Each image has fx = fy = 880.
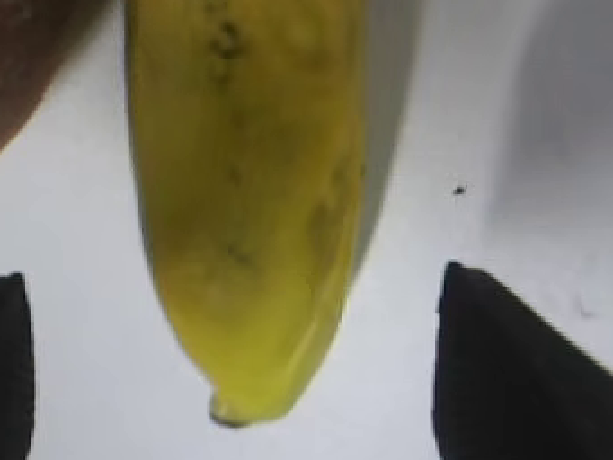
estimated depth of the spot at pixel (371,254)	16.7 centimeters
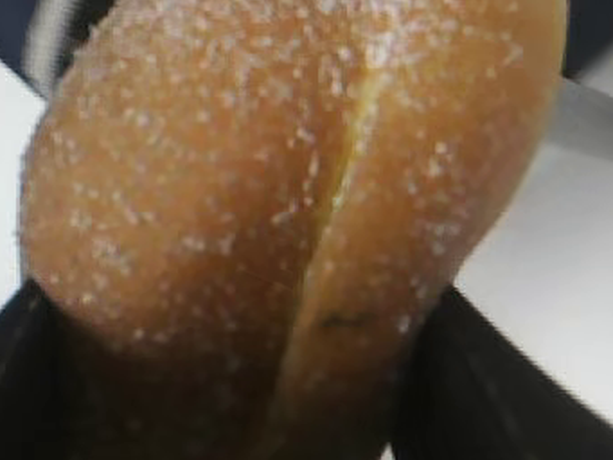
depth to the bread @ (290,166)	9.6 centimeters
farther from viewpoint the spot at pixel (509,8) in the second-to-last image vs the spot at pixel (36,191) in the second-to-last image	the spot at pixel (36,191) in the second-to-last image
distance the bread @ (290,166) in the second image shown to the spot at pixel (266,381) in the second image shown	2.6 centimeters
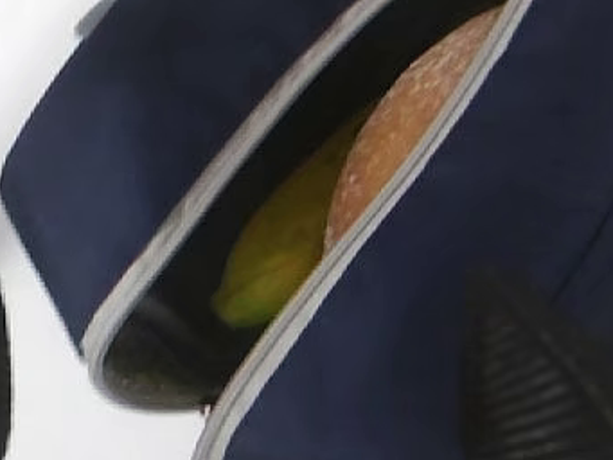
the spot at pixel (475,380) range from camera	11.6 centimeters
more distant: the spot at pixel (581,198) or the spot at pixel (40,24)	the spot at pixel (40,24)
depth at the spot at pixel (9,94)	61.4 centimeters
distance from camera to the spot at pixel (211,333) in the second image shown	10.0 centimeters
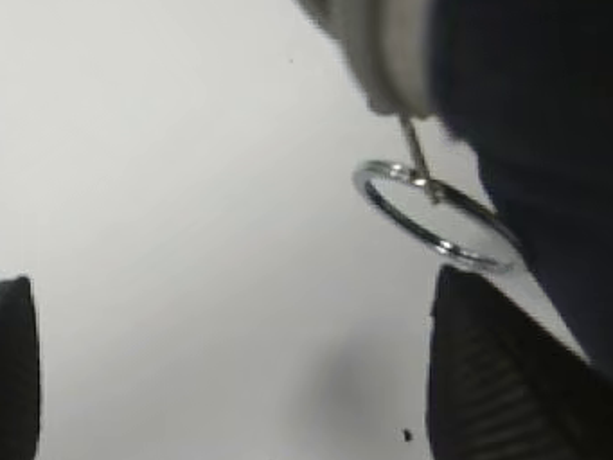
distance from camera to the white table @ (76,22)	26.9 centimeters
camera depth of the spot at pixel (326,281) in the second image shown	9.9 centimeters
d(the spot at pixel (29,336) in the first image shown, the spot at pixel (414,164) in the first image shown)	7.4 centimeters
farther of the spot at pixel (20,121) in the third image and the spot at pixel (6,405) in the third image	the spot at pixel (20,121) in the third image
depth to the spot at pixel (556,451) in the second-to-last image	9.4 centimeters
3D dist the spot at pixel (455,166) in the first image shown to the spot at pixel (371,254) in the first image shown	2.3 centimeters
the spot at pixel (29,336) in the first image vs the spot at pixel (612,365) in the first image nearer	the spot at pixel (29,336) in the first image
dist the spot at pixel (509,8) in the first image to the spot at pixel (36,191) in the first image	9.9 centimeters
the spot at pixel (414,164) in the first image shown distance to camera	15.8 centimeters
